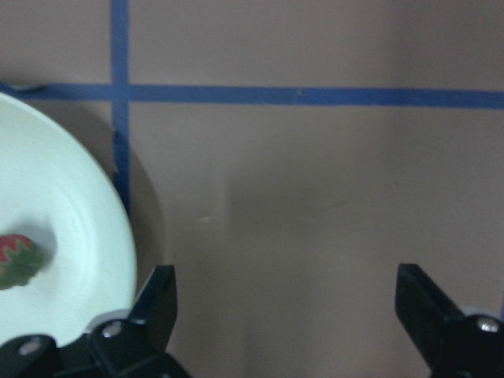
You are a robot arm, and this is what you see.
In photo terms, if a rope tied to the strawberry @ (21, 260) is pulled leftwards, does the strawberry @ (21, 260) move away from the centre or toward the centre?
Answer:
Away from the centre.
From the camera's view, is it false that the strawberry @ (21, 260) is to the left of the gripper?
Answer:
No.
